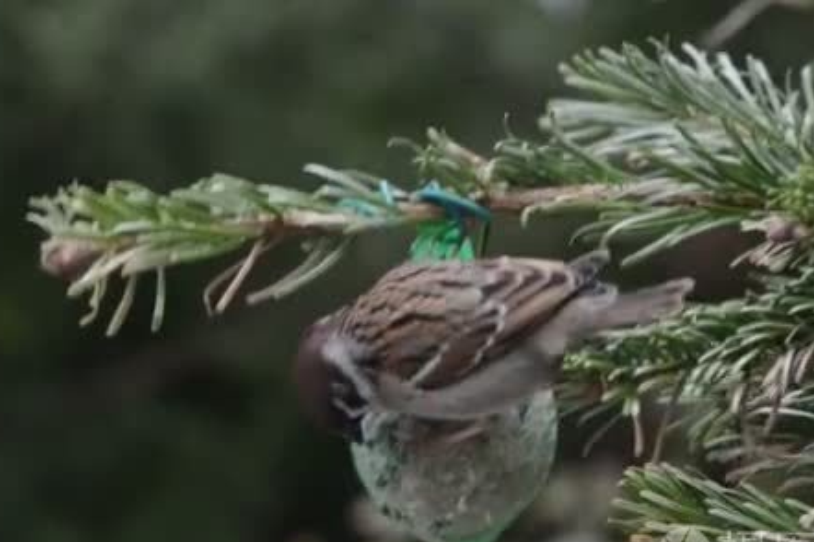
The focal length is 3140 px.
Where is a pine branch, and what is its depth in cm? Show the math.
Pixel: (244, 222)
Opposite edges: (45, 249), (691, 194)
Size in the image = sqrt((691 - 45)^2 + (249 - 194)^2) = 648 px
Real size: about 17.9 cm
Depth = focal length * real size / size in the image = 3140 * 17.9 / 648 = 86.7 cm
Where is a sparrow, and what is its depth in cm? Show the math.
Pixel: (465, 338)
Opposite edges: (295, 378), (689, 279)
Size in the image = sqrt((689 - 295)^2 + (378 - 279)^2) = 406 px
Real size: about 12.2 cm
Depth = focal length * real size / size in the image = 3140 * 12.2 / 406 = 94.4 cm
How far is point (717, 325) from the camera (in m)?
0.86
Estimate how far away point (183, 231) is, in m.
0.86
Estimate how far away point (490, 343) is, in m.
0.94
